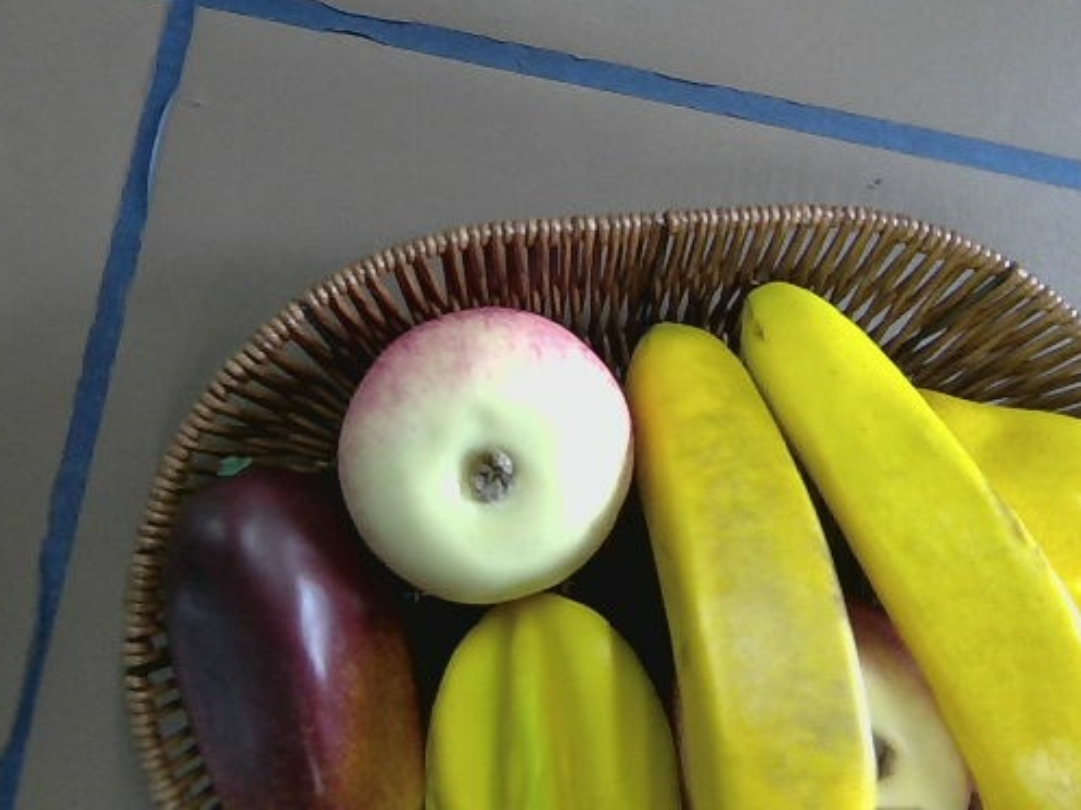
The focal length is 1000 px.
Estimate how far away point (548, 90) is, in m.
0.327
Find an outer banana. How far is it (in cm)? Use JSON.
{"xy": [977, 604], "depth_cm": 21.5}
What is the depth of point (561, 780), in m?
0.215
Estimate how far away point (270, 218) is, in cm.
32.0
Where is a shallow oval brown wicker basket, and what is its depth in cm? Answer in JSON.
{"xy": [954, 311], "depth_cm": 29.0}
